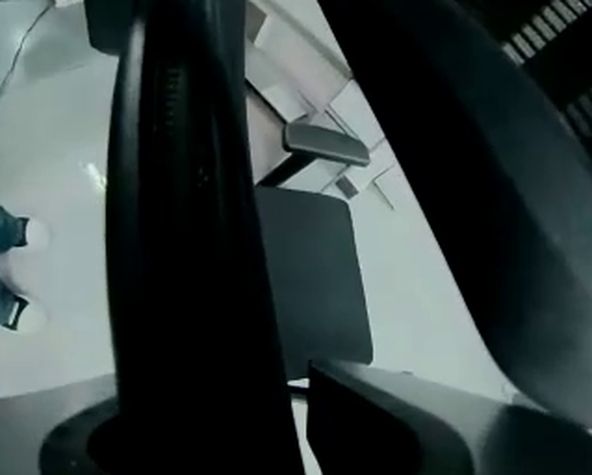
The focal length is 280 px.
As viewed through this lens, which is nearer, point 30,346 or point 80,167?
point 30,346

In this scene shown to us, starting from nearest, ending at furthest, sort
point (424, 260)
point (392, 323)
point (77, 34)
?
point (77, 34), point (392, 323), point (424, 260)

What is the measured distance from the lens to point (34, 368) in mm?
634

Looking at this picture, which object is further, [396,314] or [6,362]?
[396,314]

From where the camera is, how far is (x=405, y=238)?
174.4 centimetres

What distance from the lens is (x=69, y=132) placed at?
36.16 inches

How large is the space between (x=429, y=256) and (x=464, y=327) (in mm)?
569

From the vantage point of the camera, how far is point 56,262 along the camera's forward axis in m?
0.775

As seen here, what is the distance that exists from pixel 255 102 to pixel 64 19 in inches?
38.70

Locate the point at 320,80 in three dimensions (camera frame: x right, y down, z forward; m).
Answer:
(0.127, -0.718, 1.195)

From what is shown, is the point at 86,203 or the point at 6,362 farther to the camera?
the point at 86,203

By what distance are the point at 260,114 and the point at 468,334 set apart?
195.0 centimetres

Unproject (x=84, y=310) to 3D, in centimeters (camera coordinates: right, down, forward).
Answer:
(-71.4, 26.2, 78.1)

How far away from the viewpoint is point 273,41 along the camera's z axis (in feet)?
3.954

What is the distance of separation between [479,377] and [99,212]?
2.485 meters

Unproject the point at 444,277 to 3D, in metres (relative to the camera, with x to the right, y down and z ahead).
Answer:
(1.016, 0.273, 1.846)

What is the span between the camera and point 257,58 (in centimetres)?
122.5

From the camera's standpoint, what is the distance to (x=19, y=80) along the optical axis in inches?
24.61

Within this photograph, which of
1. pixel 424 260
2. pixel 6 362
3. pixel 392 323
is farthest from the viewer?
pixel 424 260

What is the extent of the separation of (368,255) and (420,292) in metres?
0.451

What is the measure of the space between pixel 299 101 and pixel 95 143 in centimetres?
95.0

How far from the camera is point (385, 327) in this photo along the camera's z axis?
1.444 m

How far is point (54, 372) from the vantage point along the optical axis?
667 mm
